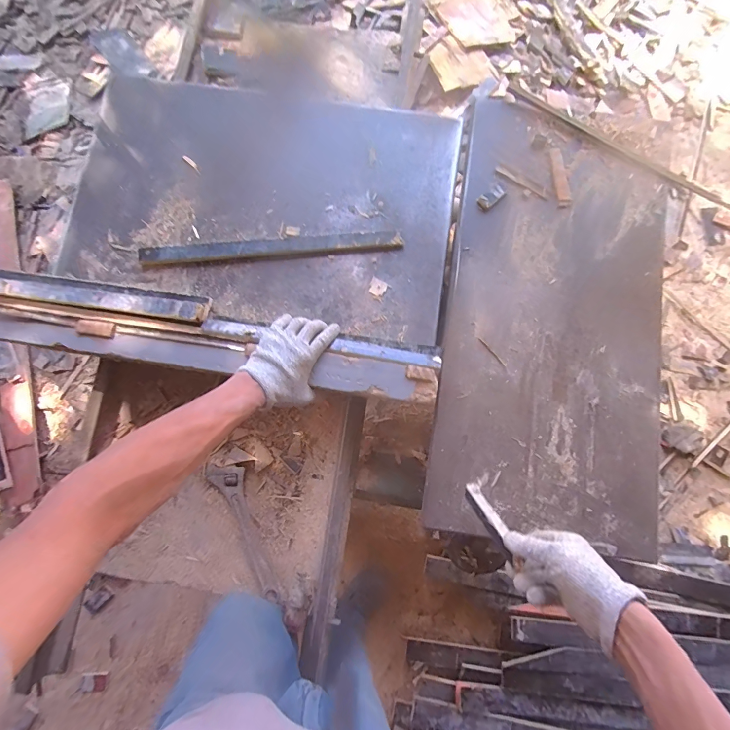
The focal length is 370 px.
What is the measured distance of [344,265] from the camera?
0.699 m

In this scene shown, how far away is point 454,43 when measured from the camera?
1.288 meters

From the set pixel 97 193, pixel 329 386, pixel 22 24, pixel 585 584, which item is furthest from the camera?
pixel 22 24

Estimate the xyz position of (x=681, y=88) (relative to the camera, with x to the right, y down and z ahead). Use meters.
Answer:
(1.225, -1.070, 1.440)

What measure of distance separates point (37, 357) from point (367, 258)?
55.69 inches

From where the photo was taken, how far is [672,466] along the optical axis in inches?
53.27

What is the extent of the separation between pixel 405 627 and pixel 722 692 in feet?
3.283

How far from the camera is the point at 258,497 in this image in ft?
2.370

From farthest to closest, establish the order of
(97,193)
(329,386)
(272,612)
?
(97,193), (272,612), (329,386)

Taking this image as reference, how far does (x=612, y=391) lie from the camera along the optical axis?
65.0 cm

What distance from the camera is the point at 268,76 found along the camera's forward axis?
0.854m

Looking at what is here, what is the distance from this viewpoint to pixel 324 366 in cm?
61.2

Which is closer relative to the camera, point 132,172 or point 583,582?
point 583,582

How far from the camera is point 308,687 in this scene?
0.557 metres

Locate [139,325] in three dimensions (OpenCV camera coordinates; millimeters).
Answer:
(-391, -68, 645)

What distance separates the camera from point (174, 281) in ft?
2.345

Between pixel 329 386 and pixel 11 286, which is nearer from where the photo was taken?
pixel 329 386

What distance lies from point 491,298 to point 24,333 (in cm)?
83.1

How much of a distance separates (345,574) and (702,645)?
117.9 cm

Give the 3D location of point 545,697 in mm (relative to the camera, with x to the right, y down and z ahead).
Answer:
(573, 1054, 1179)

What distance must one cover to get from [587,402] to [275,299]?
0.586 meters

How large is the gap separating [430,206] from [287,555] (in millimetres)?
707
